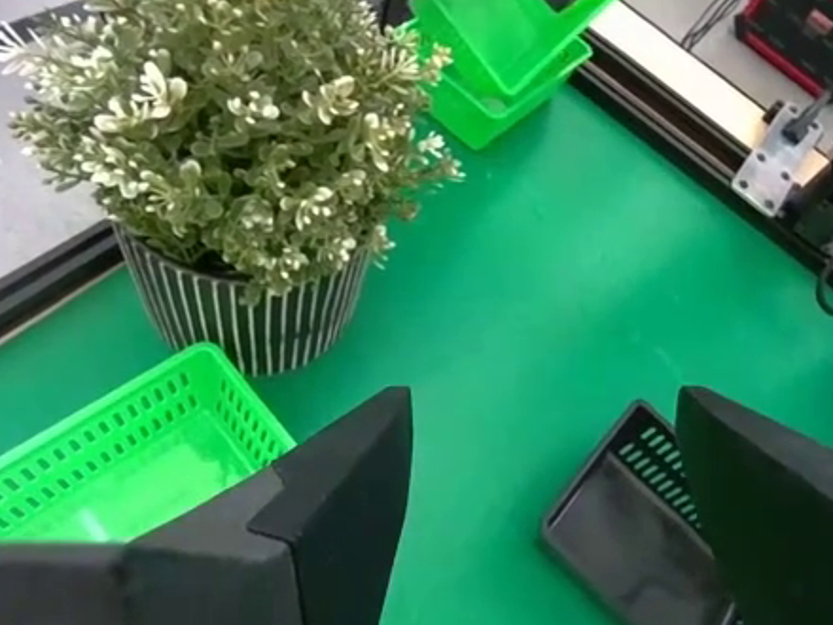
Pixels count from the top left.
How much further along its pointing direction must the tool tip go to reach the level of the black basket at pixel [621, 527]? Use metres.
0.224 m.

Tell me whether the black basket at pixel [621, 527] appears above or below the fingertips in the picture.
Below.

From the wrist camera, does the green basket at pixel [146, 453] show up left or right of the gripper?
Left.

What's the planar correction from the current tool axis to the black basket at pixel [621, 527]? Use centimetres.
Right by 7.4 cm, down by 21.1 cm.

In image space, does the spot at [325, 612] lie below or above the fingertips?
Below.

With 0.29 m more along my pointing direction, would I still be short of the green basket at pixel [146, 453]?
No.

